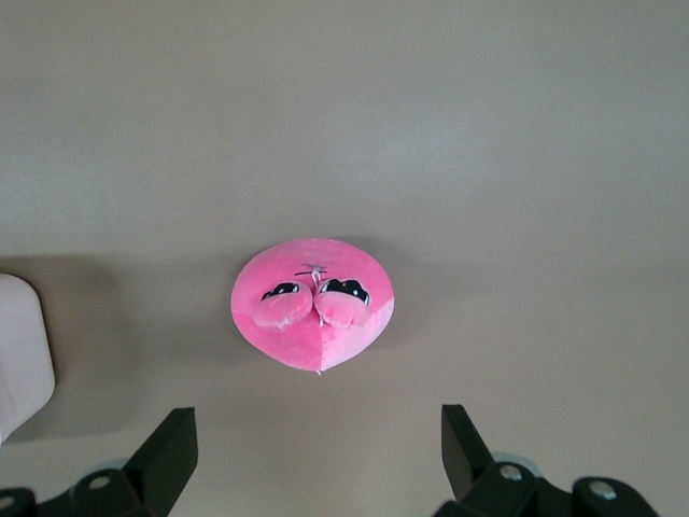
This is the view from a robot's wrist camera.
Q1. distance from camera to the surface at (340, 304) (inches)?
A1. Around 15.0 in

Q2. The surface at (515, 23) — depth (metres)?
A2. Around 0.510 m

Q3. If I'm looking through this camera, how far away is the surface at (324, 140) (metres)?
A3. Around 0.532 m

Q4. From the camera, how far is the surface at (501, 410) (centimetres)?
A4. Around 59.4 cm

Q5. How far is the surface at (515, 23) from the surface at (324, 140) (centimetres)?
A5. Around 27.6 cm

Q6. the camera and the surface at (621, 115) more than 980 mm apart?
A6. No

